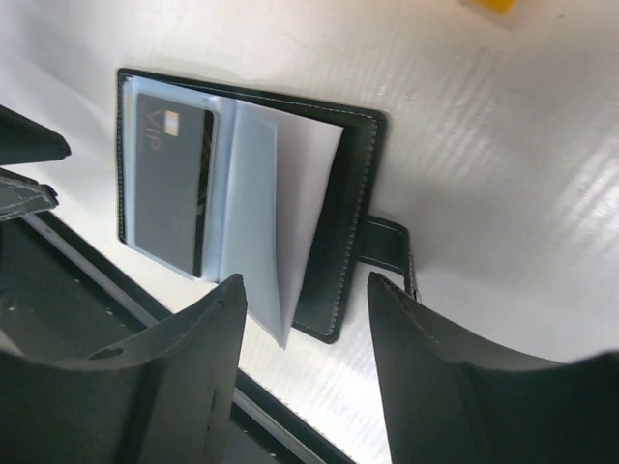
<question>Which of the spot at [80, 264] or the spot at [344, 397] is the shorter distance from the camera?</question>
<answer>spot at [344, 397]</answer>
<question>Tell me how far it is between the spot at [273, 346] and the spot at [448, 311]. Use m.</question>
<answer>0.097</answer>
<question>Find the distance between the spot at [409, 113] and the camera. Use m.</question>
<answer>0.144</answer>
<question>Distance of the spot at [273, 346] from the lens? Use m.</question>
<answer>0.208</answer>
